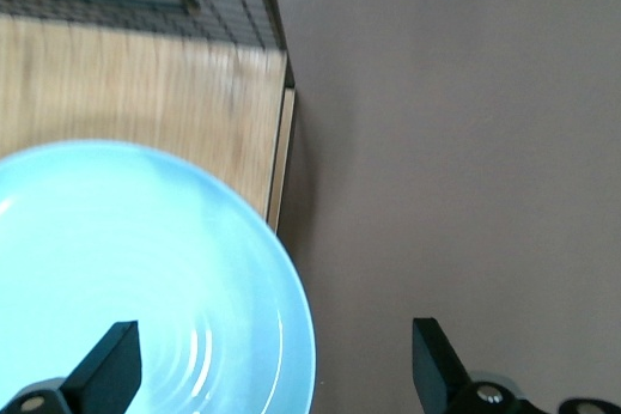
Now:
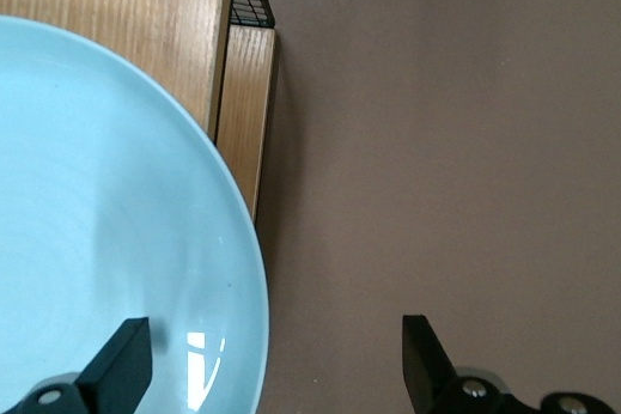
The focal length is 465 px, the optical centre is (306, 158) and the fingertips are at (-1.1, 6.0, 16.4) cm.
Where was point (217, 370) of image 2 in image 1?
[272, 395]
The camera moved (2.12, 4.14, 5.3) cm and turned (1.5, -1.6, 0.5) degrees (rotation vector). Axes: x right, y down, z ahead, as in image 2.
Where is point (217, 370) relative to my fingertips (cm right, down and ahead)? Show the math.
Same point in image 1: (272, 395)
Lens distortion: small
Corrected for the turn = (272, 395) rotated by (-1.5, 1.6, -0.5) degrees = (287, 410)
Disparity in x = 287 - 217 = 70 px
Pixels from centre = 287 - 306 = -19 px
Depth = (focal length · move right - pixels from centre · move ahead) / disparity = (465 · 2.12 - (-19) · 5.3) / 70 = (985.8 - (-100.7)) / 70 = 1086.5 / 70 = 15.5 cm
Right of the camera = (x - centre x) · depth / focal length = (217 - 306) · 15.5 / 465 = -3.0 cm
Down from the camera = (y - centre y) · depth / focal length = (370 - 158) · 15.5 / 465 = 7.1 cm
Offset = (right, down, depth) - fingertips = (-3.0, 7.1, 15.5) - (-1.1, 6.0, 16.4) = (-1.9, 1.1, -0.9) cm
Between the fingers? maybe
